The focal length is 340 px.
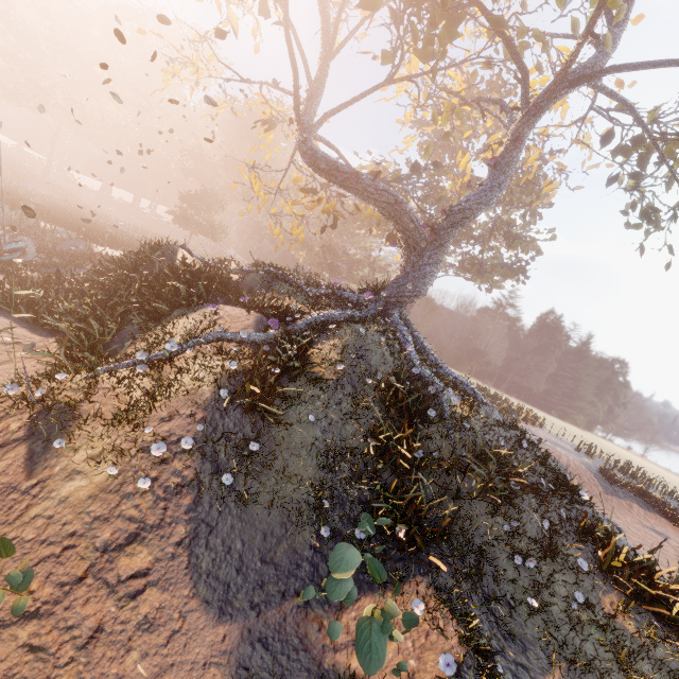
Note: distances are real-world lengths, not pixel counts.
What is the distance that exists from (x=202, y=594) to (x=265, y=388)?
4.03 metres

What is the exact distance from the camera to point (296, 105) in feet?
49.5

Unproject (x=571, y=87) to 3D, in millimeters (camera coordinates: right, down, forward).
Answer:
(8829, -9596, 12930)

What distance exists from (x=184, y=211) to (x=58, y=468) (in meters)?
42.9

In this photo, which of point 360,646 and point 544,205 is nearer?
point 360,646

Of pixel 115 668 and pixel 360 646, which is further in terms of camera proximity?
pixel 115 668

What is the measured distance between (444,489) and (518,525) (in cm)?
188

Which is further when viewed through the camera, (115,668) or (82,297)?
(82,297)

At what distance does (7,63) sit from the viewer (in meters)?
46.8

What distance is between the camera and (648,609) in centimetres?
803

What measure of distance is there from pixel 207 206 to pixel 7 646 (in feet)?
141

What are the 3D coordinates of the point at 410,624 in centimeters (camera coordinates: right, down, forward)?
(77, 311, 371)

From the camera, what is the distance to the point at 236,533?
265 inches

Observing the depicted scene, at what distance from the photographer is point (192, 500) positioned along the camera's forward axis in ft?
21.7

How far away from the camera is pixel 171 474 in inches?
264

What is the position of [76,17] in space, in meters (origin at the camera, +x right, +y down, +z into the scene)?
(-39.49, -48.43, 51.06)

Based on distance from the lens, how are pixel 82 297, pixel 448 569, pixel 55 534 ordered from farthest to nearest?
1. pixel 82 297
2. pixel 448 569
3. pixel 55 534

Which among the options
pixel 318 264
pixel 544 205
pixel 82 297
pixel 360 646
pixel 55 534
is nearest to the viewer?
pixel 360 646

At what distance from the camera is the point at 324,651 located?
18.9ft

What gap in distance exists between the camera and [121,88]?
181 feet

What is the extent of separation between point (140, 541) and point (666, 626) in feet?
38.0

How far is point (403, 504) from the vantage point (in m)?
7.52

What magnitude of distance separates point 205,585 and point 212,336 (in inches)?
234
